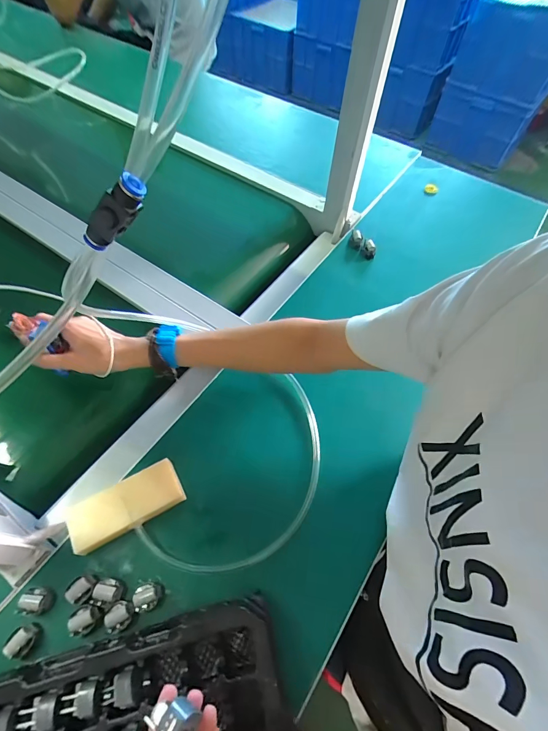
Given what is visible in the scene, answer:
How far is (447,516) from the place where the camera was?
275 mm

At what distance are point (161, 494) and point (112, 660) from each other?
0.145 meters

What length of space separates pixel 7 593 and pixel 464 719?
42.9 centimetres

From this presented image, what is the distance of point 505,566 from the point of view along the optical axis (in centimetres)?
21.5

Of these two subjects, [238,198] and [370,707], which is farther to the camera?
[238,198]

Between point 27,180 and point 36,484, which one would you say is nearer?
point 36,484

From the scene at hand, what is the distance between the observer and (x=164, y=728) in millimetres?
204

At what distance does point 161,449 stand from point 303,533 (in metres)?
0.206

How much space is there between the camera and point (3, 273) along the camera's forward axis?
60.6 centimetres

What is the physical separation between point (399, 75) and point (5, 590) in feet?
6.843

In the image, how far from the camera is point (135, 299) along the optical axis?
1.888ft

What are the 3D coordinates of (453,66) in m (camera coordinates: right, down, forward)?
(0.811, -1.349, 1.586)

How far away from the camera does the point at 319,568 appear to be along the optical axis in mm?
405

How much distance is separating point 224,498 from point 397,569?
0.206m

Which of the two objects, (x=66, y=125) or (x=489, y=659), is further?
(x=66, y=125)

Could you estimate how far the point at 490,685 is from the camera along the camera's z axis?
204mm

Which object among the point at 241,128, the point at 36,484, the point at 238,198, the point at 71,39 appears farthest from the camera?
the point at 71,39

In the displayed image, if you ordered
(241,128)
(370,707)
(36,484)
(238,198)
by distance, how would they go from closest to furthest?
1. (370,707)
2. (36,484)
3. (238,198)
4. (241,128)

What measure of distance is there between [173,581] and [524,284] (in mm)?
417

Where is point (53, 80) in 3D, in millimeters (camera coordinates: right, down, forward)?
(-584, -757, 932)

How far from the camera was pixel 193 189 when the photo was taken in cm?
78.0

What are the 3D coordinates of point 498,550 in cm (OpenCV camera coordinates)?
(14.1, 11.6, 22.1)

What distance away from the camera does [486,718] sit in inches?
7.87
